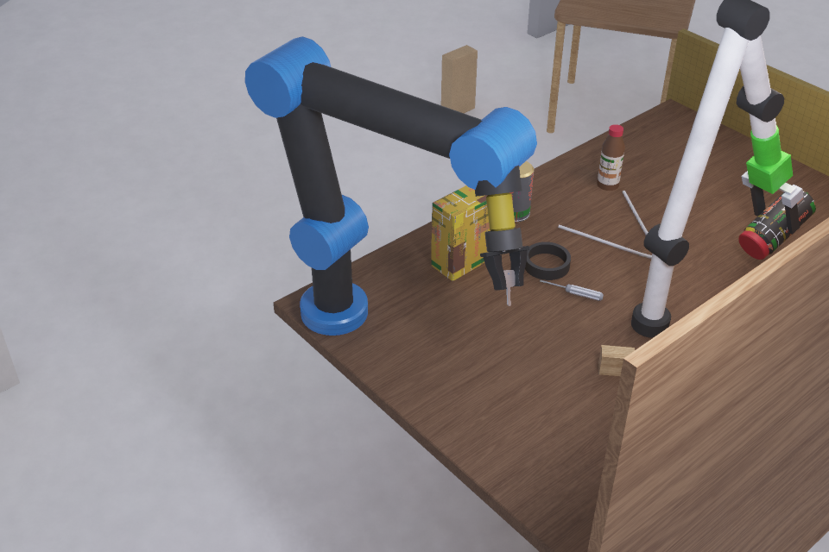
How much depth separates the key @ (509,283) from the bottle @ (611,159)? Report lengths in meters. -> 0.58
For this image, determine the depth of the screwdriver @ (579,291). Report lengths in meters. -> 1.95
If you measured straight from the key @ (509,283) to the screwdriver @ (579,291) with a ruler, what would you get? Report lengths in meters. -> 0.39
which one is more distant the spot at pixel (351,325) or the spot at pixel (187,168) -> spot at pixel (187,168)
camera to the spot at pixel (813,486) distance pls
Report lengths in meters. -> 2.03
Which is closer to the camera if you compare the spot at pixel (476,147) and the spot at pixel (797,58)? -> spot at pixel (476,147)
